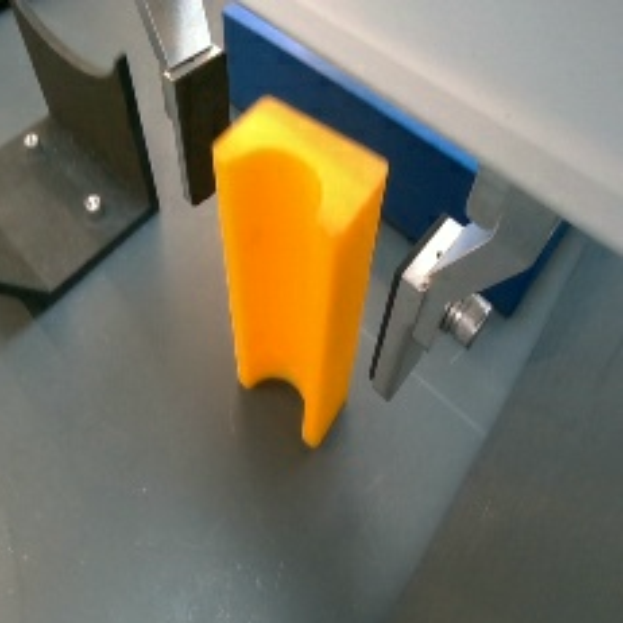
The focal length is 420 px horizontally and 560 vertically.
The block at (298, 200): how wide in cm? 5.1 centimeters
What's the depth of the block at (298, 200) in this frame in cm? 13.7 centimeters
